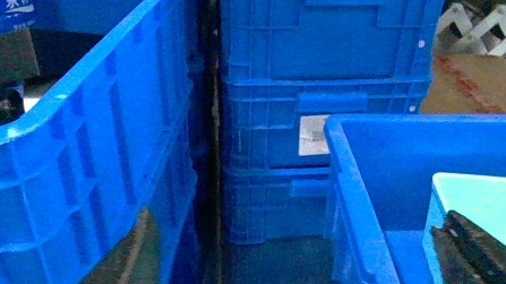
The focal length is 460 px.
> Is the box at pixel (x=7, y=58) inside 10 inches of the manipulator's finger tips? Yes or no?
no
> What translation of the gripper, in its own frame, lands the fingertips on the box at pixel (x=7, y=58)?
9.6 inches to the left / 3.5 inches down / 13.0 inches forward
